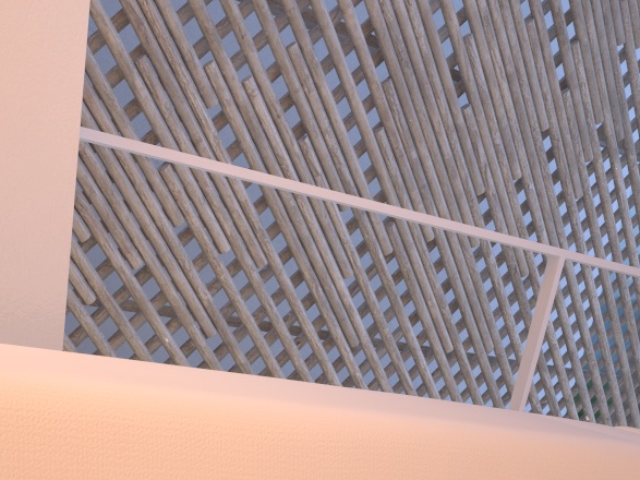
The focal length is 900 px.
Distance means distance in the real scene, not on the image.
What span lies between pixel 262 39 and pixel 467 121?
734 millimetres

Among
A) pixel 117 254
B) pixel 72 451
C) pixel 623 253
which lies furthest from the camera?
pixel 623 253

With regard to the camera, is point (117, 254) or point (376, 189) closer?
point (117, 254)

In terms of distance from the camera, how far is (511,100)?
3272 mm

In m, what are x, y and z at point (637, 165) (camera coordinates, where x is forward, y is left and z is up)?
(3.69, -1.11, 0.22)

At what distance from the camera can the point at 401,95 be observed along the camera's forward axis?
2995 millimetres

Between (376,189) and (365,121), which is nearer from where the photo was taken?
(365,121)

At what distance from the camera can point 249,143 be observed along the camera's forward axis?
105 inches

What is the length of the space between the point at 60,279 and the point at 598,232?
314 cm

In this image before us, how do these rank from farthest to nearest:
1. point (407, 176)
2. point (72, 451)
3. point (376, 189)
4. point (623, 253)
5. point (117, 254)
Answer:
point (376, 189), point (623, 253), point (407, 176), point (117, 254), point (72, 451)

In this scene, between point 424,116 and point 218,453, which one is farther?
point 424,116

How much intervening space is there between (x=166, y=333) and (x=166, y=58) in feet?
2.04

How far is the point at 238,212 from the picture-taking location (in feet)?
8.75

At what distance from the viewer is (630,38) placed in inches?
141

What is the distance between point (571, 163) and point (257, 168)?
1268 millimetres

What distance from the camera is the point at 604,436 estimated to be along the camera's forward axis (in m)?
0.50

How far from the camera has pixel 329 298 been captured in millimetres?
2890

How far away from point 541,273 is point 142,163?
1639 mm

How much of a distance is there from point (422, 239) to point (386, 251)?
0.47 ft

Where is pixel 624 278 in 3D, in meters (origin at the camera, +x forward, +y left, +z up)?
(3.74, -1.14, -0.15)

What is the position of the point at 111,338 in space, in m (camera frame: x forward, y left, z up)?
(2.52, 0.55, -0.23)

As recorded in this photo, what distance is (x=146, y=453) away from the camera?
331 mm

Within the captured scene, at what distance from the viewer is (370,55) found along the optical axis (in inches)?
115
